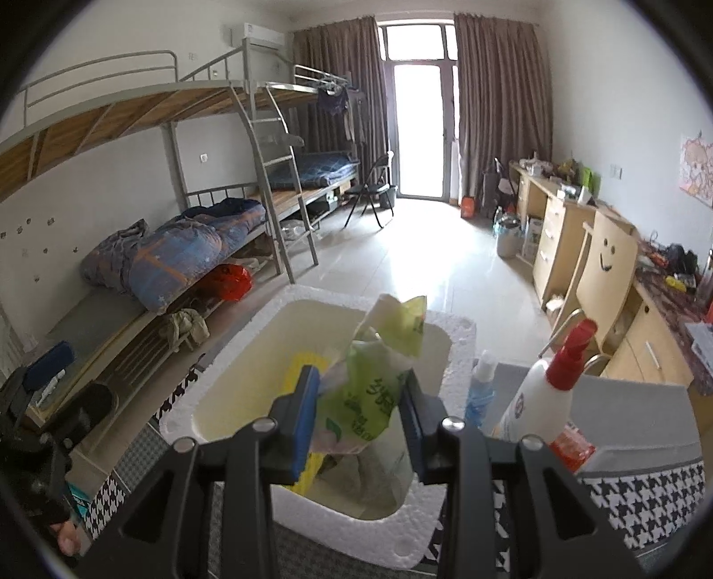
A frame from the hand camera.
Estimate how far from the lens point x=222, y=172 is. around 2.36 m
Which one is more in the foreground, the crumpled green plastic bag @ x=370, y=392 or the small blue bottle @ x=481, y=383? the crumpled green plastic bag
So how far away from us is point x=403, y=363 in this picture? around 0.10 m
0.22 m — is the white foam box @ x=459, y=352 closer than that to the camera? True or false? true
